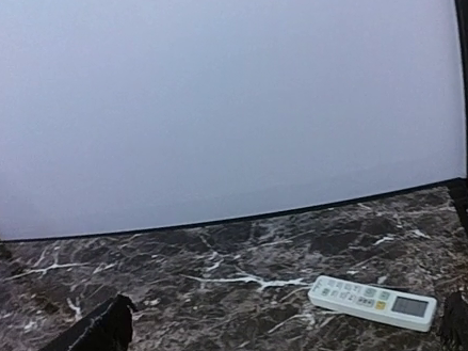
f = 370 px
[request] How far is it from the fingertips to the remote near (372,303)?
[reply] About 0.324 m.
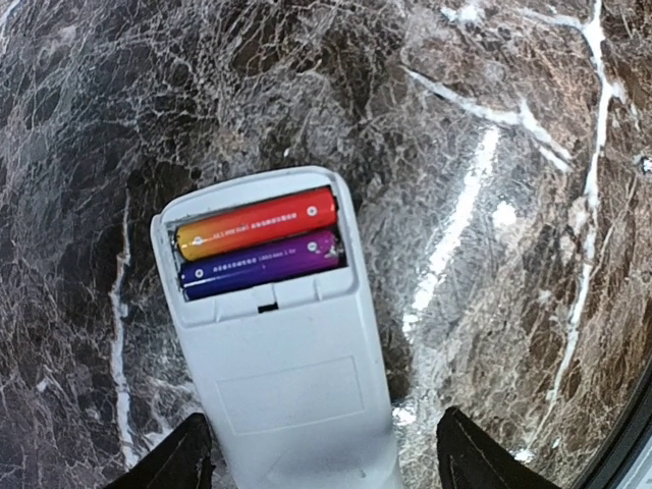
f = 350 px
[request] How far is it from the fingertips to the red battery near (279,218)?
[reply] About 0.062 m.
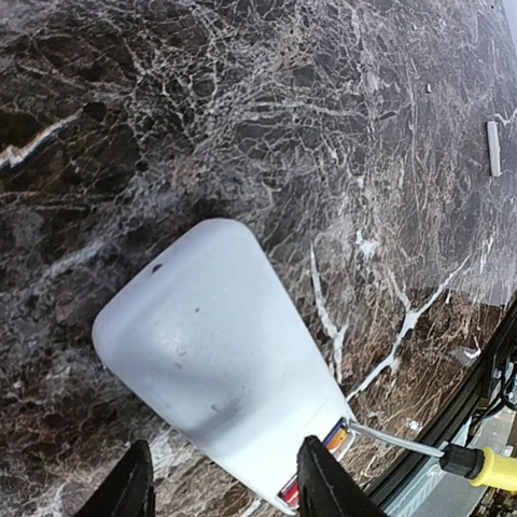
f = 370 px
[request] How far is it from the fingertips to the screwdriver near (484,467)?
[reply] About 0.121 m.
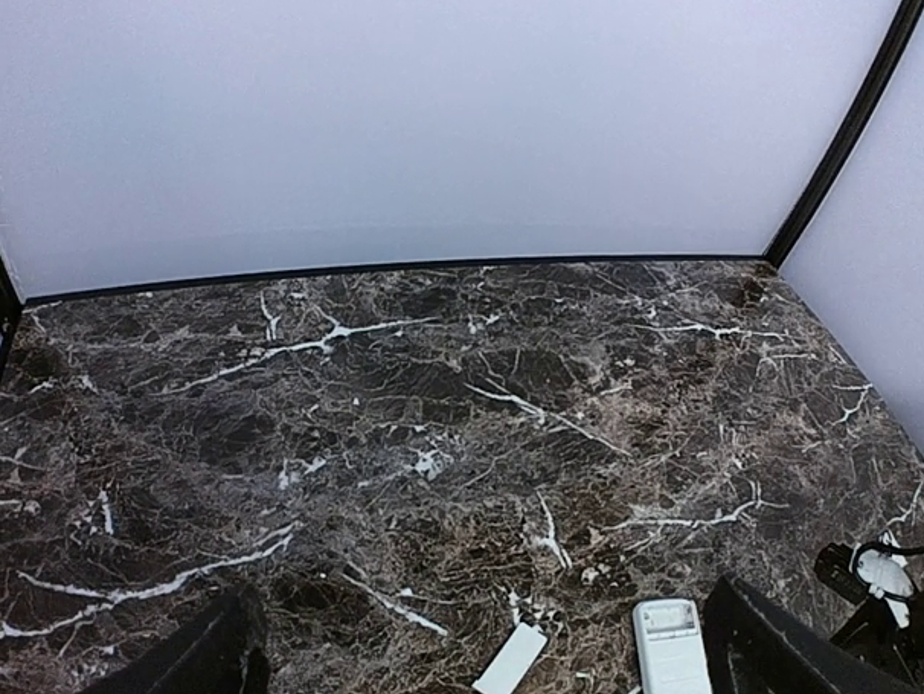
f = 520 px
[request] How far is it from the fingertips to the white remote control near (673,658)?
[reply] About 0.327 m.
